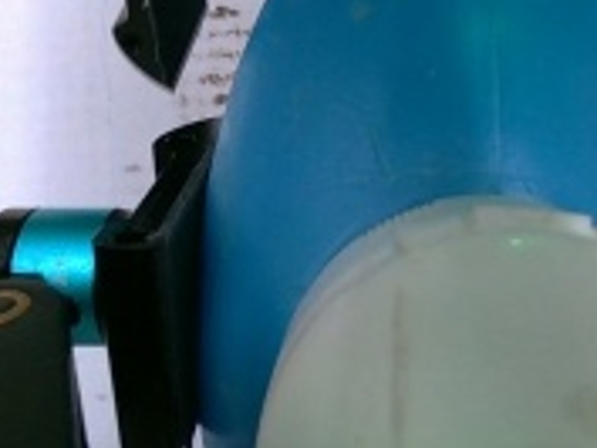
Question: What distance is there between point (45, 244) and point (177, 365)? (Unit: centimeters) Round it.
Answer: 2

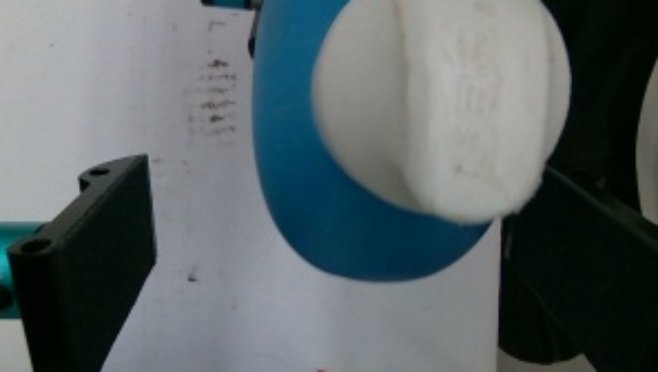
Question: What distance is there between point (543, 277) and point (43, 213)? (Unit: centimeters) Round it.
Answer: 40

